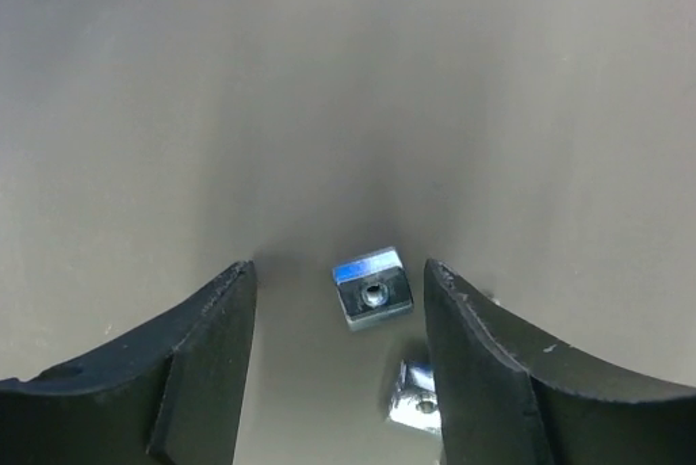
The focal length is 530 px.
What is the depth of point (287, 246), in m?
0.152
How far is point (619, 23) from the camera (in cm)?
15.0
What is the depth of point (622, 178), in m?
0.153
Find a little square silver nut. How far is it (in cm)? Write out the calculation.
Pixel: (371, 282)
Endpoints: (340, 300), (405, 278)
Size in pixels = √((405 − 340)² + (300 − 278)²) = 69 px
True size ≈ 2.0 cm
Depth = focal length × true size / size in pixels = 530 × 2.0 / 69 = 15.4 cm
